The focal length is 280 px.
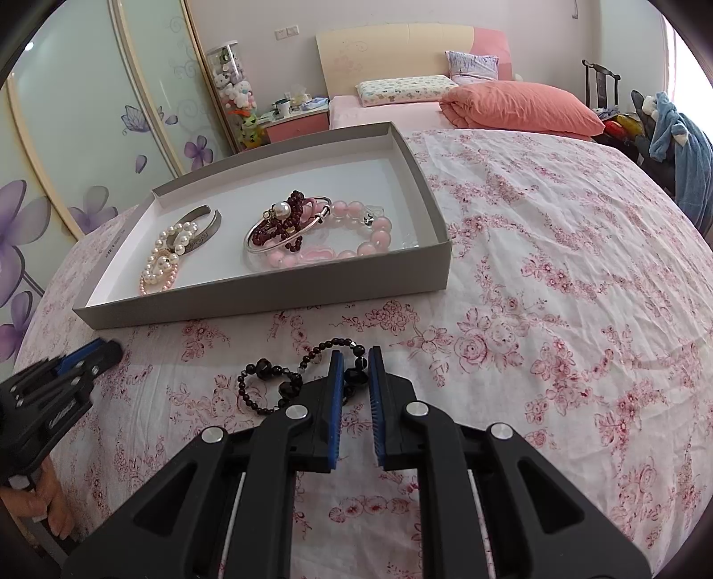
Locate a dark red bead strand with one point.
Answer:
(285, 223)

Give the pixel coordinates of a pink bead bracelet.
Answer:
[372,223]

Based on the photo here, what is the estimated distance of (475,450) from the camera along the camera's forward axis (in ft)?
0.209

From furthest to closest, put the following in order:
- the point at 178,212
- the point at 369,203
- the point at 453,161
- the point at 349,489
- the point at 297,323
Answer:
the point at 178,212 > the point at 453,161 > the point at 369,203 > the point at 297,323 > the point at 349,489

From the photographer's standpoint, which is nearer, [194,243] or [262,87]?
[194,243]

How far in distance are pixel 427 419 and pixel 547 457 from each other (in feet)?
0.238

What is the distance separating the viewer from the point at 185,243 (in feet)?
0.676

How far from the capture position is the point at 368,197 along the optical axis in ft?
0.717

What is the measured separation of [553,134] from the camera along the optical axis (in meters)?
0.790

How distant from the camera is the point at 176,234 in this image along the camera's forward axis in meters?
0.231

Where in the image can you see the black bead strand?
(268, 383)

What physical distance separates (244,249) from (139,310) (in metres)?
0.097

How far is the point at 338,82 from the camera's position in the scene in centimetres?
160.5

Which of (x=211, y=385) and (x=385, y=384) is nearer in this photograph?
(x=385, y=384)

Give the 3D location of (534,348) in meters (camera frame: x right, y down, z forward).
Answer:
(0.091, 0.030, 0.116)

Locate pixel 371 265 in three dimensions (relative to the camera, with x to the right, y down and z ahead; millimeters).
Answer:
(7, -11, 129)

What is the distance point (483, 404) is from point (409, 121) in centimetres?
138.6

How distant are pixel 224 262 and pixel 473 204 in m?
0.200

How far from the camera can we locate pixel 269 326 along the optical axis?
154 mm

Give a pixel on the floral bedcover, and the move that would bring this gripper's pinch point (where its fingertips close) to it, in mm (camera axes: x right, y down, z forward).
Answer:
(557,250), offset (139, -64, 23)

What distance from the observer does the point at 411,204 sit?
19.7 centimetres
